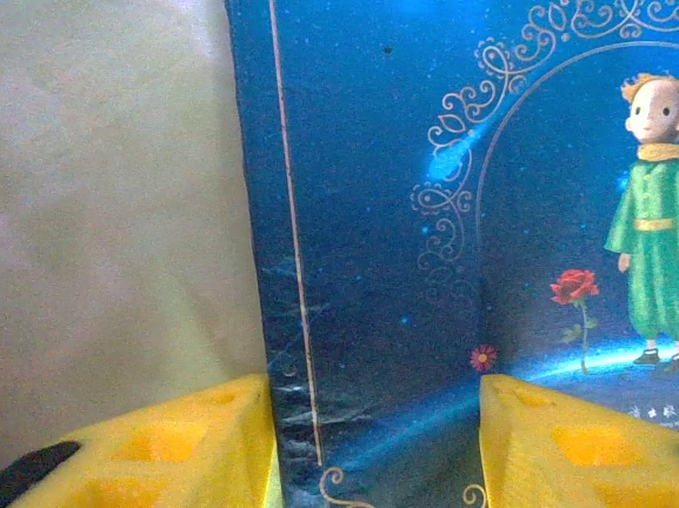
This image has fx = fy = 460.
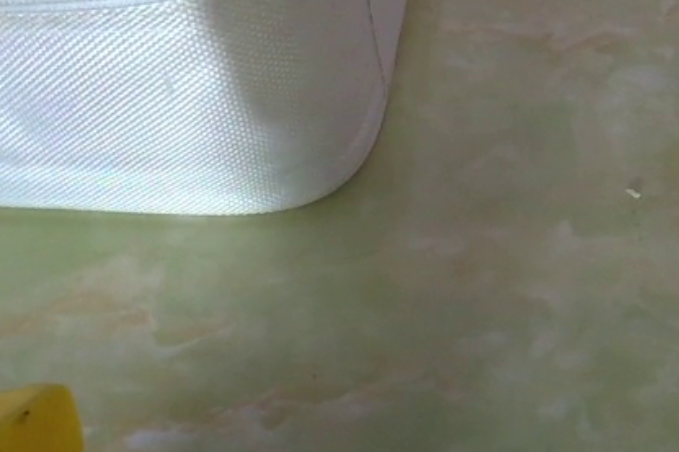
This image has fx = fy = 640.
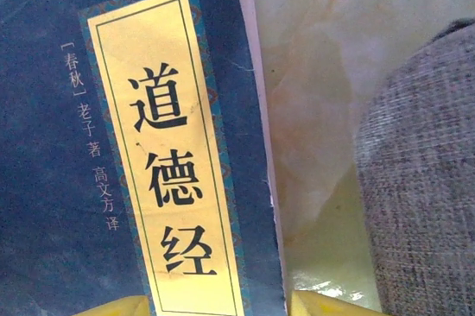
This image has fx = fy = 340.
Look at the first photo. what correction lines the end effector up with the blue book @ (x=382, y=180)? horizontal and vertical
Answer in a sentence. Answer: Translate 0.001m right and 0.037m up.
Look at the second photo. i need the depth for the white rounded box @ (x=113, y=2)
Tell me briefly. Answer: About 0.136m.
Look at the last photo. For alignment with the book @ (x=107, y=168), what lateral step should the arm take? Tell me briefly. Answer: Something like 0.035m left.
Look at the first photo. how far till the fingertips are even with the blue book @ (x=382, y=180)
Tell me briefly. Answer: Something like 0.012m.
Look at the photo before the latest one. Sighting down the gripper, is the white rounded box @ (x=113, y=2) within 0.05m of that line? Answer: no
